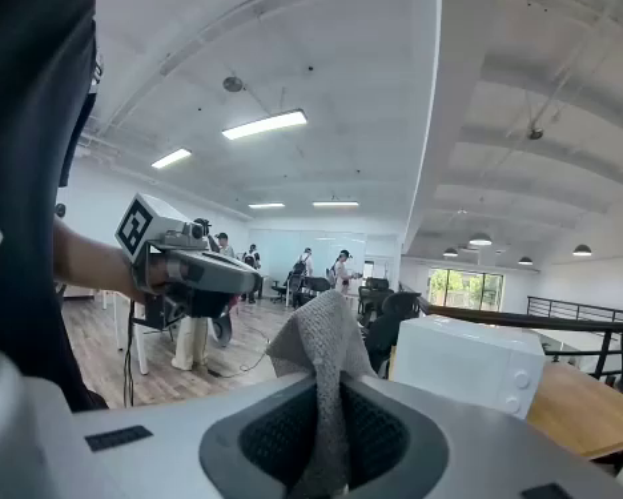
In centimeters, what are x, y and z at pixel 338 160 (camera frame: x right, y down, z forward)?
(59.4, -206.1, 450.3)

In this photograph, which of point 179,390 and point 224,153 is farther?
point 224,153

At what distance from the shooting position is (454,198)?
468.0 centimetres

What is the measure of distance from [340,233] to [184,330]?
15.587ft

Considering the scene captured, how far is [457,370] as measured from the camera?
45.3cm

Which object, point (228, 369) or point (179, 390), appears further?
point (228, 369)

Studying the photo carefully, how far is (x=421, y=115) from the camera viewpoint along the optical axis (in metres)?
2.730

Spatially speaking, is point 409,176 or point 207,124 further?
point 409,176

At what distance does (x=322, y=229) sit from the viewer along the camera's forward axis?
5.992 meters

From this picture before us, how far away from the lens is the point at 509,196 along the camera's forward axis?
373.6 centimetres

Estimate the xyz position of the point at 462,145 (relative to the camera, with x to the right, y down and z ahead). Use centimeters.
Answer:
(267.2, -198.4, 295.3)

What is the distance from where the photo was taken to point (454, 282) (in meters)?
5.614

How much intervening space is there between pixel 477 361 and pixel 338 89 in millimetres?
3507

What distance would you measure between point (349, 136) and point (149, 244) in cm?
419.9

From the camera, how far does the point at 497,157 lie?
9.355ft

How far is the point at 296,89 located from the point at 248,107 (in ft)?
3.051

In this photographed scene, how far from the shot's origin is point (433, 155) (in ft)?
4.576

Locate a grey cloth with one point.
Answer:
(332,403)
